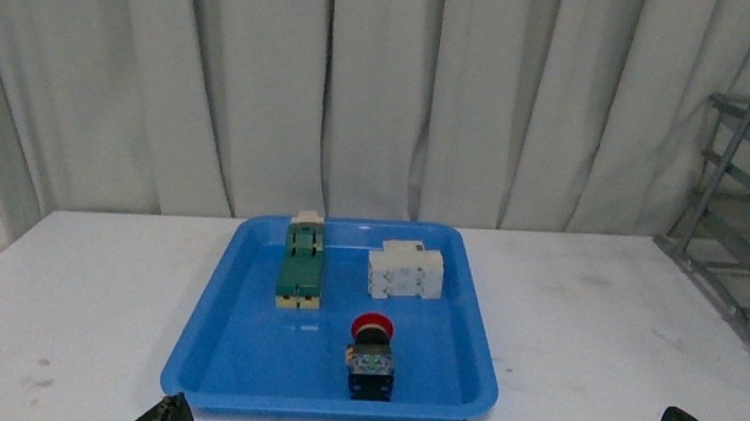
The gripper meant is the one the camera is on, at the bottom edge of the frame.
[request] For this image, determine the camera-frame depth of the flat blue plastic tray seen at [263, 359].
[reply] The flat blue plastic tray sits about 50.9 cm away.
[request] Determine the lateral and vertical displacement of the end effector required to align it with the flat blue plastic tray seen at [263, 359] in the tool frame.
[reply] Aligning the claw with the flat blue plastic tray seen at [263, 359] in the gripper's frame takes 9.6 cm to the left and 24.5 cm down.
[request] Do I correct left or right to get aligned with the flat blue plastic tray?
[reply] From what I can see, left.
